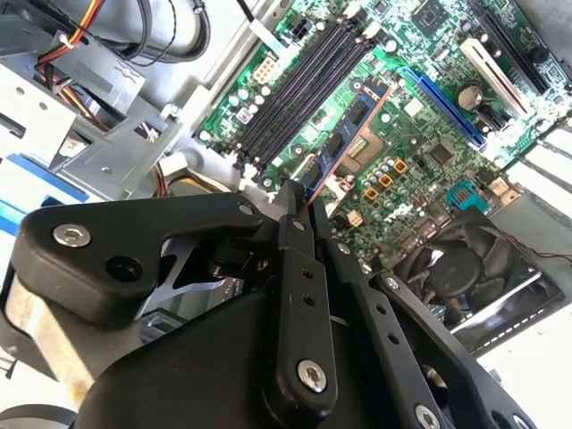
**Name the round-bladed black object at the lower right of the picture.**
a cooling fan

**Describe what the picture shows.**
A black robotic gripper holds a memory module above a green motherboard inside an open computer case.

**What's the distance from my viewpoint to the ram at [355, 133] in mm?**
145

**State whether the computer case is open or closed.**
The computer case is open.

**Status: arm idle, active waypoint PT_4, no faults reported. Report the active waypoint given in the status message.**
PT_4

